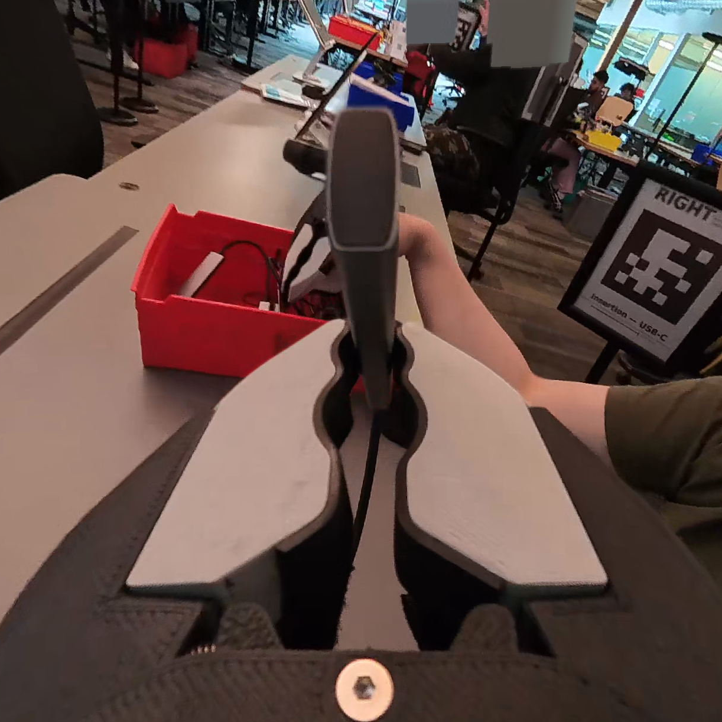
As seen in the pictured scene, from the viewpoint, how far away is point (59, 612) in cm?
6.3

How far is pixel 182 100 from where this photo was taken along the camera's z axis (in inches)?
149.98

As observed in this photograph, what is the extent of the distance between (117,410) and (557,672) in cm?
48.8

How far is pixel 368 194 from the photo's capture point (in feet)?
0.238

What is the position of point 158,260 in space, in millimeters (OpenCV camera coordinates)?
(-232, -119, 561)

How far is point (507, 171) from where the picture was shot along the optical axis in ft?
7.016

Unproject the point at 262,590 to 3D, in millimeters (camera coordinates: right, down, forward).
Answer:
(-13, 31, 66)

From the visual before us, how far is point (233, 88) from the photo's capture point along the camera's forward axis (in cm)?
458.7

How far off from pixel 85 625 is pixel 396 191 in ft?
0.236

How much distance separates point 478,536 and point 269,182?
119.5cm

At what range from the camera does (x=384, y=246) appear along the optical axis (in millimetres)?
73

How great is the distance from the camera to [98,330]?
1.797 feet

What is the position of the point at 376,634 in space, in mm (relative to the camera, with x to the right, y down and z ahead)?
(14, 211, 372)

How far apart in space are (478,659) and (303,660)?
19mm

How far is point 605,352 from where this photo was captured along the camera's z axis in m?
0.943

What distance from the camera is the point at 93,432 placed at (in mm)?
441
